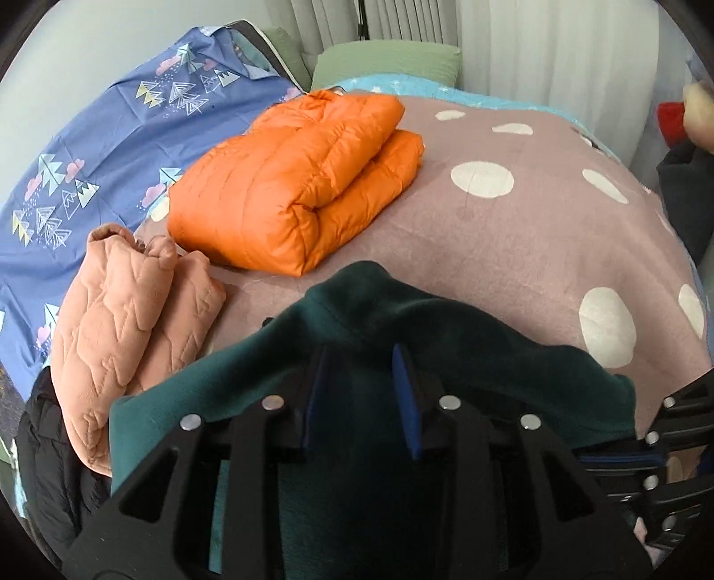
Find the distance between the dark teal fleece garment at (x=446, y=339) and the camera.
13.2cm.
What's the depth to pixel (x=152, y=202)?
58.4cm.
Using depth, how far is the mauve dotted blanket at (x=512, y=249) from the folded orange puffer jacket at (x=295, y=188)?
19.1cm.
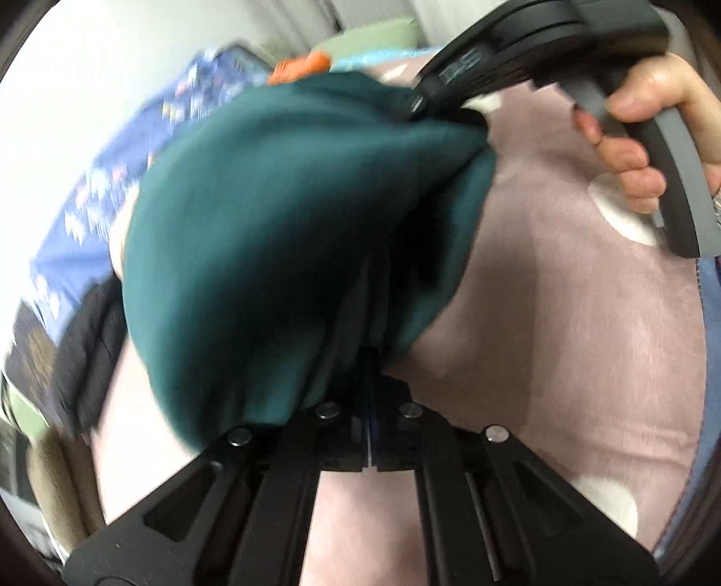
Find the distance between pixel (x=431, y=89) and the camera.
9.7cm.
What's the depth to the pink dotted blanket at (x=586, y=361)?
10.7cm.
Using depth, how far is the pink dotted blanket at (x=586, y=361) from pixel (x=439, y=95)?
15.3cm.
